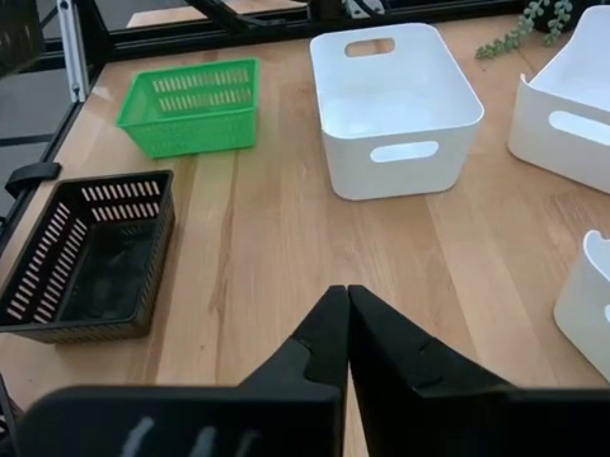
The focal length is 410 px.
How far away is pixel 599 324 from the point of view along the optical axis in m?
0.249

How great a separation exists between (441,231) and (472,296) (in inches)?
2.62

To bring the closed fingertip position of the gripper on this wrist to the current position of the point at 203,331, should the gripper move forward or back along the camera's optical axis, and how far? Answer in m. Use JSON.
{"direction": "forward", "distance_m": 0.210}

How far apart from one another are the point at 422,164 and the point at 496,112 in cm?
16.9

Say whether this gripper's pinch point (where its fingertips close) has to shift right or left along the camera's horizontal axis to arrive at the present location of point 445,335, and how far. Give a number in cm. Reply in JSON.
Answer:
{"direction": "right", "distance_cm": 9.1}

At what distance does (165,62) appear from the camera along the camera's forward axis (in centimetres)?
61.5

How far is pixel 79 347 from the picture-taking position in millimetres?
321

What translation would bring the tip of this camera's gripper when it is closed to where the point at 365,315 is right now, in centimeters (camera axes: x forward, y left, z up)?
(-2.4, -0.2, 0.1)

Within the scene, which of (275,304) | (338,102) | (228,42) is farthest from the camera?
(228,42)

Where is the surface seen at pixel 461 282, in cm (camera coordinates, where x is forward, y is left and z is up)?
(32.4, -12.4, -4.3)

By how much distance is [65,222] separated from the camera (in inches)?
14.51

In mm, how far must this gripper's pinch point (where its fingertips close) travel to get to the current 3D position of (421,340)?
38

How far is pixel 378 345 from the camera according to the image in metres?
0.074

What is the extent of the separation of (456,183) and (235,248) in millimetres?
218

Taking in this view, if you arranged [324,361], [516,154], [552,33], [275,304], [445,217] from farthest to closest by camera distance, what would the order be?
[552,33] → [516,154] → [445,217] → [275,304] → [324,361]

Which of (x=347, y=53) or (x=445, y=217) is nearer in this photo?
(x=445, y=217)

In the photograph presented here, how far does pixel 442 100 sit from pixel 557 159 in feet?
0.403

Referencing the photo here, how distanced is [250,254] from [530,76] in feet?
1.316

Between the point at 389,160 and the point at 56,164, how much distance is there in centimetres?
37.7

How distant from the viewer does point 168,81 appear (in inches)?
19.61

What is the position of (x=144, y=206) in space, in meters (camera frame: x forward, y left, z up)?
(0.387, 0.152, 0.021)

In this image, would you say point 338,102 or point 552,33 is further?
point 552,33

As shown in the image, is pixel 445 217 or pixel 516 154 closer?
pixel 445 217

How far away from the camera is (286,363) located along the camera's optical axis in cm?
6.4

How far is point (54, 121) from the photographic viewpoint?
6.856ft

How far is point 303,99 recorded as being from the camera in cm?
51.2

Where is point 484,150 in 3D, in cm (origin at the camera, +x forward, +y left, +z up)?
(41.8, -18.3, 8.0)
